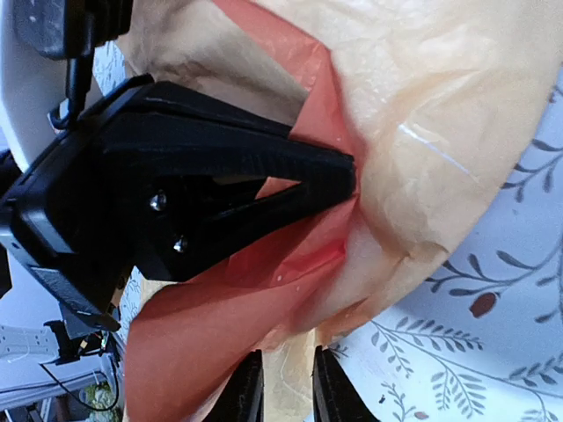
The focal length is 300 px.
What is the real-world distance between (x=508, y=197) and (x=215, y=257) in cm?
10.2

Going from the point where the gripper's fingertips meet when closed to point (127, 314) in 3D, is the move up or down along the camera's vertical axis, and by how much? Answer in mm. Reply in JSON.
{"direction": "down", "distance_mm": 96}

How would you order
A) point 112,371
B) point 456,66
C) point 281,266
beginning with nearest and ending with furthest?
point 456,66 < point 281,266 < point 112,371

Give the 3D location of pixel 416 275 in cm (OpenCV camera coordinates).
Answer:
(4.2, 2.1, 8.6)

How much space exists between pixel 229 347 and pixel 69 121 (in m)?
0.093

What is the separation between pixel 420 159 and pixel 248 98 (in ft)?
0.240

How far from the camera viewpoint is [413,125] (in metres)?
0.081

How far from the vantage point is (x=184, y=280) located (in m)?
0.110

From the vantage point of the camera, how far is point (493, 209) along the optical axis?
0.261 ft

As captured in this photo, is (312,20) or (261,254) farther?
(261,254)

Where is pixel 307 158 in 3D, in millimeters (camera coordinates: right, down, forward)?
(7, -15, 87)

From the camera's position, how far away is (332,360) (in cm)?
8.3

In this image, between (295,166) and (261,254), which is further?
(261,254)

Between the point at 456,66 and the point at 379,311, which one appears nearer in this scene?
the point at 456,66

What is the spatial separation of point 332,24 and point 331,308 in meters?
0.103

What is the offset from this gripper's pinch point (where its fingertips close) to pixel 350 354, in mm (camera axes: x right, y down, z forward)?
(29, 14, 30)

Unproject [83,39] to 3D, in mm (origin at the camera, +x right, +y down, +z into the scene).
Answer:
(-57, -48, 62)

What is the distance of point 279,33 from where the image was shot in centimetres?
9.5

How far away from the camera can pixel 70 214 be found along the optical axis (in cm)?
6.6

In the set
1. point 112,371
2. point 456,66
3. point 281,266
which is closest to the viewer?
point 456,66

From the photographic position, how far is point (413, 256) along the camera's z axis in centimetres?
8.6

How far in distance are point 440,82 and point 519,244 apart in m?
0.057

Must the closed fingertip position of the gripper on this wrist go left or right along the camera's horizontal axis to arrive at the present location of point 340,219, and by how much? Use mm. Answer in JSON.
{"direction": "right", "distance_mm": 18}

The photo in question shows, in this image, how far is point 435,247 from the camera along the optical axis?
0.081 meters

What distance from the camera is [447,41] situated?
73mm

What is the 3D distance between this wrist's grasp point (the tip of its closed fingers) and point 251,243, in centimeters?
4.5

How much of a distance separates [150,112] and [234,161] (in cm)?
3.6
